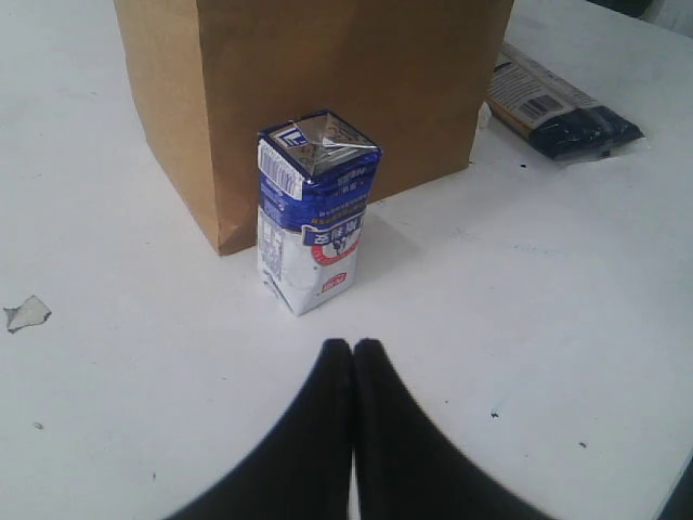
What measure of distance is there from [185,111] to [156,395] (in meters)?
0.14

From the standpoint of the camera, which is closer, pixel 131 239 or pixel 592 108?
pixel 131 239

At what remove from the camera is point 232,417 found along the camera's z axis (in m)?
0.25

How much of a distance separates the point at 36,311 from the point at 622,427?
1.016 ft

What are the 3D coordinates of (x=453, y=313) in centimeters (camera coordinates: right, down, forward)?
(6.3, 4.5, 31.1)

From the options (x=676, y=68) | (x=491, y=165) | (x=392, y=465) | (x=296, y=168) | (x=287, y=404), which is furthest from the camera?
(x=676, y=68)

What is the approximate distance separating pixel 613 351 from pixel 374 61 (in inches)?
8.12

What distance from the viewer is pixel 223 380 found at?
0.879 ft

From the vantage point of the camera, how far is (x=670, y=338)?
0.31 metres

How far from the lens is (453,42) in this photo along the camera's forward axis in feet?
0.97

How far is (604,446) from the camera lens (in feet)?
0.84

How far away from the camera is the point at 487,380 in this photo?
27.9 centimetres

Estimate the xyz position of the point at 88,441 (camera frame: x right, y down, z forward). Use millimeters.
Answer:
(-114, 92, 240)

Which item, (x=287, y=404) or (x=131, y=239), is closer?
(x=287, y=404)

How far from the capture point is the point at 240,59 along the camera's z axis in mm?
243

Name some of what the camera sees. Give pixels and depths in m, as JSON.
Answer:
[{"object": "carton", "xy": [313, 210], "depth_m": 0.245}]

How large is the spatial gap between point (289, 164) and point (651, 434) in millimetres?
218

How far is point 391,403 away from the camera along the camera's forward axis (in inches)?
3.45
